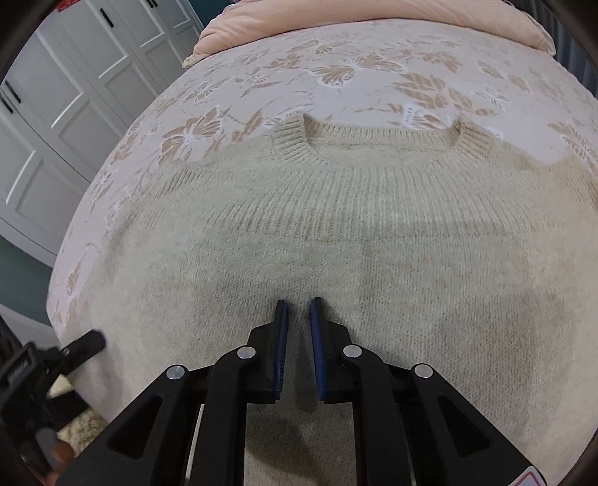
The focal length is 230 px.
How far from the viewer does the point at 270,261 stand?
13.6 cm

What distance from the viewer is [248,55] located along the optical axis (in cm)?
43.3

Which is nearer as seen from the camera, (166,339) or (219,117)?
(166,339)

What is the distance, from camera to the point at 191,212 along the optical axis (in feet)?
0.564

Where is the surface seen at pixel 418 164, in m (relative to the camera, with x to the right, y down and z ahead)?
(0.088, -0.065, 0.148)

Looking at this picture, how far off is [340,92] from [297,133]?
0.319ft

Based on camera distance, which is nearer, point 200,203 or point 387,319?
point 387,319

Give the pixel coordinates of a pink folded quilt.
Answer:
(372,10)

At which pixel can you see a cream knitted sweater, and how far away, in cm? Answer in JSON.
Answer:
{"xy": [336, 232], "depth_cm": 13.2}

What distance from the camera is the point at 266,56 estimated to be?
0.378 metres

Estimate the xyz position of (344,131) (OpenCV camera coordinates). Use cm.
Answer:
(3.9, -10.5, 18.1)

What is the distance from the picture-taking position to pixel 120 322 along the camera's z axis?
0.493ft

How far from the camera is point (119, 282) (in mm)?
171

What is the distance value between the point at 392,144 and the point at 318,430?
20.4 centimetres

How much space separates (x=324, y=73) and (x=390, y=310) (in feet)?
1.026

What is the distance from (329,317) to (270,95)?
0.282 metres

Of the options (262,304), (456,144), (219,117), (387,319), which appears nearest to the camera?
(387,319)

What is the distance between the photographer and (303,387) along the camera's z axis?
3.96 inches

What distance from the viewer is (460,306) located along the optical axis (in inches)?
3.77
